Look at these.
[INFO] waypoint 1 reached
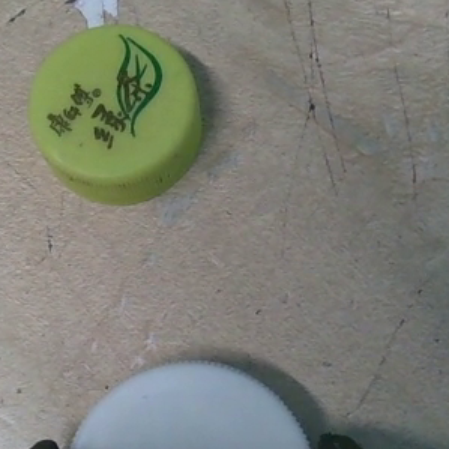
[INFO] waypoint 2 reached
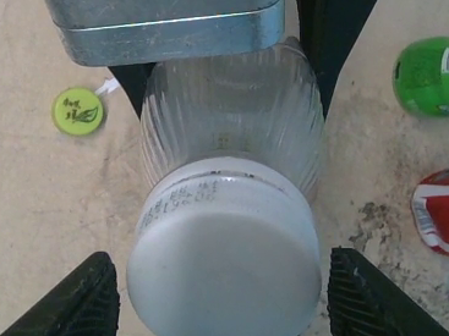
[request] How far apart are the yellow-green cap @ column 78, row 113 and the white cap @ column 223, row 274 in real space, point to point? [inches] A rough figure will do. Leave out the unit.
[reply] 8
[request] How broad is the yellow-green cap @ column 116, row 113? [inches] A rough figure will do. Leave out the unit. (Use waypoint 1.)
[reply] 1
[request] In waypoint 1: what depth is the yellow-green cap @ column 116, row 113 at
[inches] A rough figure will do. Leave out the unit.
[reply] 4
